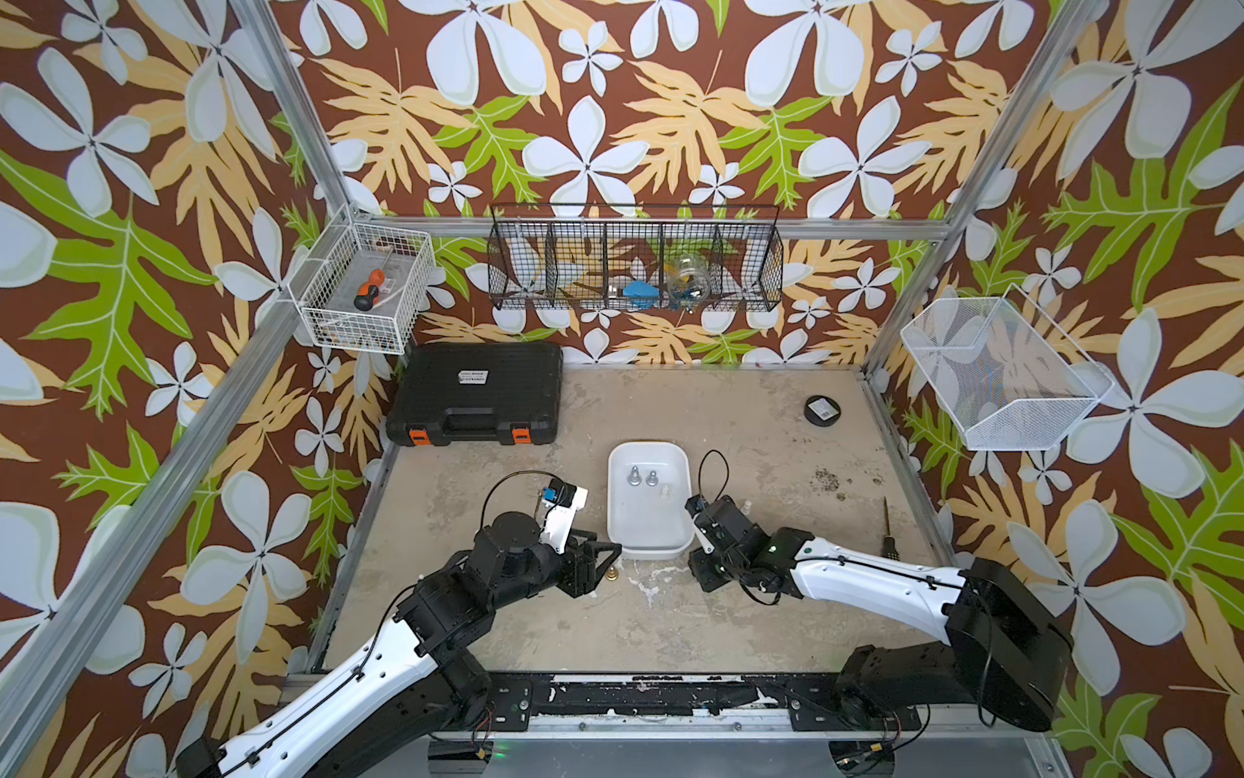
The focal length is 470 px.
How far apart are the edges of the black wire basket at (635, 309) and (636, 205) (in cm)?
20.9
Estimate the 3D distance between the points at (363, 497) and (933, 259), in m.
1.324
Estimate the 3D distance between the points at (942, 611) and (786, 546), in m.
0.192
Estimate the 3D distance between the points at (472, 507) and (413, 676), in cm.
51.4
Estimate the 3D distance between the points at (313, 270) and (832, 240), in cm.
99.9
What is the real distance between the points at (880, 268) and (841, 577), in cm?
78.7
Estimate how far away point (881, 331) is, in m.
1.182
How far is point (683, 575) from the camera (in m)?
0.896
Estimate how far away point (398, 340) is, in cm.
81.0
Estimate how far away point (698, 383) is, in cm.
121.5
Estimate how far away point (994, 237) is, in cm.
86.5
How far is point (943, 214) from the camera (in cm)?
95.1
